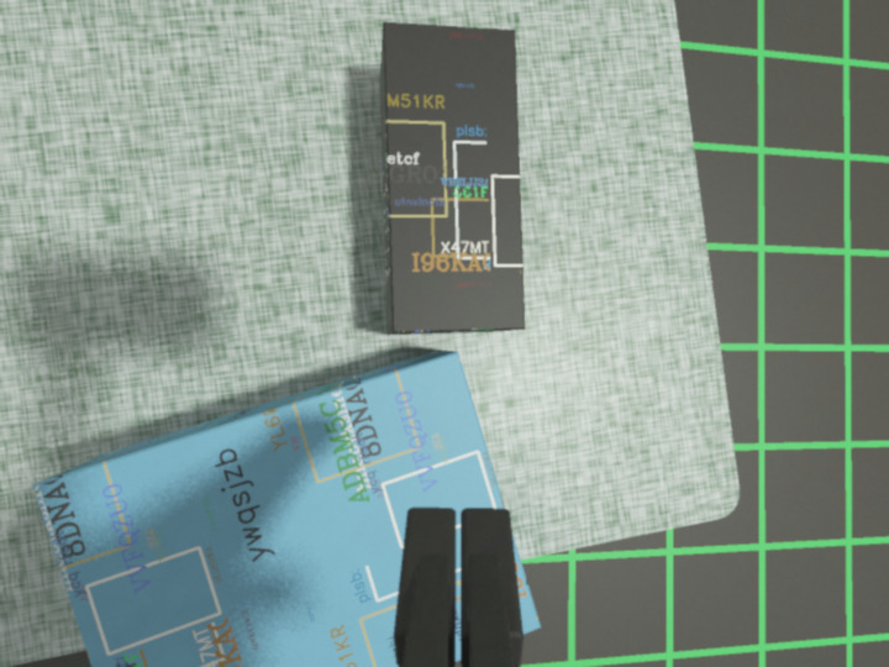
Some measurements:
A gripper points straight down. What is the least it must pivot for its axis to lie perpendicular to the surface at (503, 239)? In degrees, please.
about 0 deg
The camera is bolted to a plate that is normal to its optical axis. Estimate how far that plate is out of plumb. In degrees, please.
about 81 deg
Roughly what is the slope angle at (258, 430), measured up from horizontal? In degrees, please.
about 0 deg
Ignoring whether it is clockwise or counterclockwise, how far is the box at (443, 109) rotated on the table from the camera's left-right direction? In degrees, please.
about 88 deg
